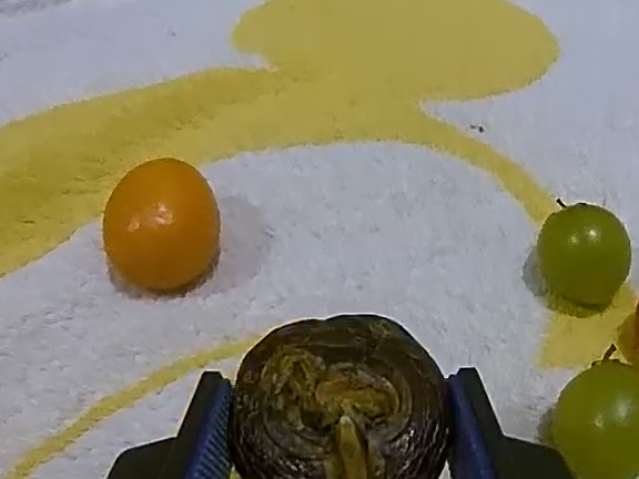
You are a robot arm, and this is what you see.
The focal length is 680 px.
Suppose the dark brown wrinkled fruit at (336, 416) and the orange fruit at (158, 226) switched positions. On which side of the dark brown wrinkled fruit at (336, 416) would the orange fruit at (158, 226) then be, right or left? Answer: Right
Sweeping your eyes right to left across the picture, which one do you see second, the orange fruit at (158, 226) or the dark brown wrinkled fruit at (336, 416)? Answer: The orange fruit
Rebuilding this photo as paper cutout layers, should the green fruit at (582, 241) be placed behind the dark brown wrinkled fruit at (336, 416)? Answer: Yes
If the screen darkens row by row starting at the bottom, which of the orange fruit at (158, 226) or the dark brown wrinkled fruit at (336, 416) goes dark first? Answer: The dark brown wrinkled fruit
